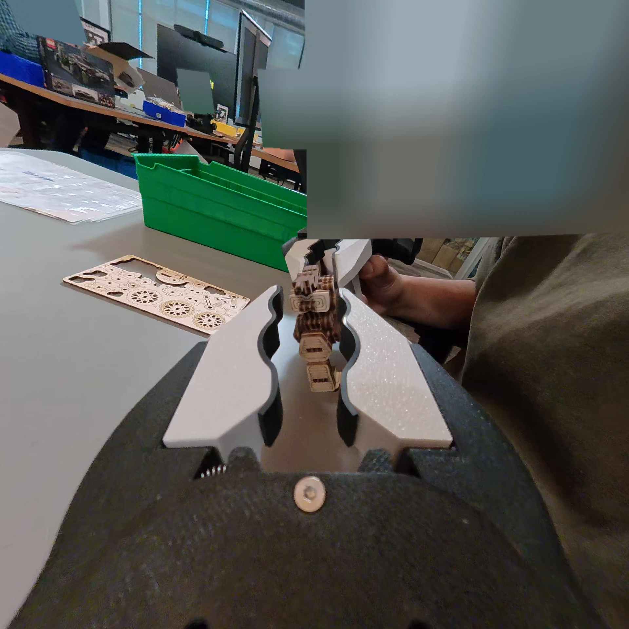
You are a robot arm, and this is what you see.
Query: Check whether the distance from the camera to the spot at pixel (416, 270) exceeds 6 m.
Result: no
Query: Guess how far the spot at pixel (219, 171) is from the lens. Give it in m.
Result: 0.555
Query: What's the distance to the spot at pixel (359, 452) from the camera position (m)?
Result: 0.212
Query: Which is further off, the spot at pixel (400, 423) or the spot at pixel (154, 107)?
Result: spot at pixel (154, 107)
